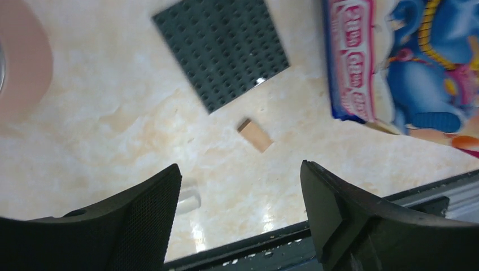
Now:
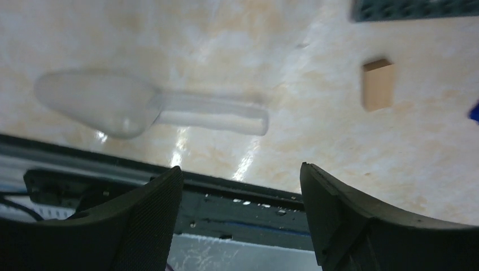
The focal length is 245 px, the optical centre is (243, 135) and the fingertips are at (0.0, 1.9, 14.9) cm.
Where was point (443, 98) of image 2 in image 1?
[307, 117]
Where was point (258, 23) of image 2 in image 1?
[155, 143]
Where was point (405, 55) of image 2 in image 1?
[258, 110]
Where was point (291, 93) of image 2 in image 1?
[205, 168]
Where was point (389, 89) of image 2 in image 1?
[263, 133]
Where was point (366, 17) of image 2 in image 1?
[213, 108]
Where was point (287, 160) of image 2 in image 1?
[239, 212]
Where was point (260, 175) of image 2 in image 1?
[228, 233]
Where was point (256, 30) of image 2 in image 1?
[157, 147]
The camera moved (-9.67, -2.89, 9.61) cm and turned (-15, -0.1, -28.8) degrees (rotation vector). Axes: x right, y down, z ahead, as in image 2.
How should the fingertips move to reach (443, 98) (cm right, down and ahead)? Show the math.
In image 1: (307, 117)
Lens distortion: small
Corrected for the turn = (307, 117) rotated by (15, 0.1, 28.8) degrees = (327, 88)
Disparity in x = 327 − 443 = -116 px
Pixels from centre = 327 − 243 = 84 px
Depth = (focal length × move right − pixels from centre × move ahead) ÷ disparity = (245 × (-9.67) − 84 × 9.61) ÷ (-116) = (-2369.15 − 807.24) ÷ (-116) = -3176.39 ÷ (-116) = 27.4 cm
Right of the camera ≈ 22.7 cm
Down from the camera ≈ -4.2 cm
From the fingertips = (right, down, depth) − fingertips = (22.7, -4.2, 27.4) − (0.0, 1.9, 14.9) = (22.7, -6.1, 12.5) cm
Between the fingers? no
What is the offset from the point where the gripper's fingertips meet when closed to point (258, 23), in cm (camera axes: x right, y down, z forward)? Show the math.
In image 1: (155, 143)
Lens distortion: small
Corrected for the turn = (155, 143) rotated by (15, 0.1, 28.8) degrees = (175, 34)
Disparity in x = 175 − 258 = -83 px
Pixels from centre = 175 − 243 = -68 px
Depth = (focal length × move right − pixels from centre × move ahead) ÷ disparity = (245 × (-9.67) − (-68) × 9.61) ÷ (-83) = (-2369.15 − (-653.48)) ÷ (-83) = -1715.67 ÷ (-83) = 20.7 cm
Right of the camera = (x − centre x) × depth ÷ focal length = (258 − 243) × 20.7 ÷ 245 = 1.3 cm
Down from the camera = (y − centre y) × depth ÷ focal length = (23 − 135) × 20.7 ÷ 245 = -9.5 cm
From the fingertips = (right, down, depth) − fingertips = (1.3, -9.5, 20.7) − (0.0, 1.9, 14.9) = (1.3, -11.4, 5.8) cm
Between the fingers? no
